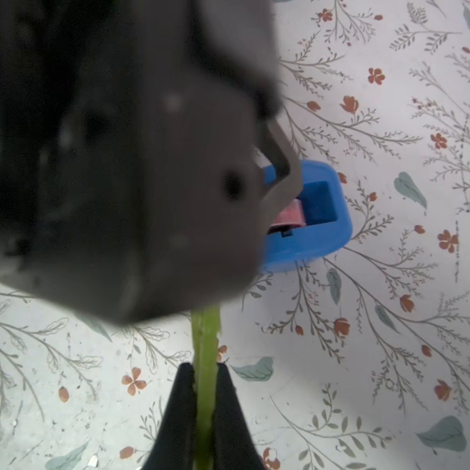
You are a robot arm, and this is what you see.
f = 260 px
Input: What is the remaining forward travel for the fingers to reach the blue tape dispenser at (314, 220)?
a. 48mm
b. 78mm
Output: b
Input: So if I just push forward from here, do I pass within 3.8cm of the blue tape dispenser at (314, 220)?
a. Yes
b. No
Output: b
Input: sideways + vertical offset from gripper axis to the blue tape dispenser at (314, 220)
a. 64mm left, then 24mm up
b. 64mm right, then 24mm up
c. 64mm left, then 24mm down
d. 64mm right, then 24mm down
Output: b
